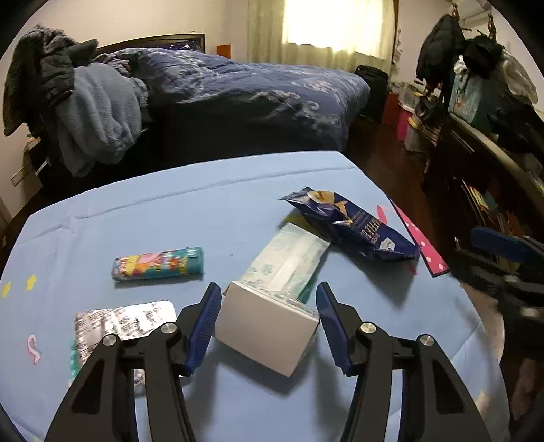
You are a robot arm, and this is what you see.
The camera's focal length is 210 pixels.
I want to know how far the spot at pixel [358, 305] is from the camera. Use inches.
Around 5 inches.
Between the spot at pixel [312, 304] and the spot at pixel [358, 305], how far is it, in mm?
36 millimetres or so.
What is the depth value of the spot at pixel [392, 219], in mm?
I'd estimate 211 millimetres.
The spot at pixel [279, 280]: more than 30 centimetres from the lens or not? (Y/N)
N
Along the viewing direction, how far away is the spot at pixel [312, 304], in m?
That's 0.14 metres.
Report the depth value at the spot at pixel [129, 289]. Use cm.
Estimated at 13 centimetres.
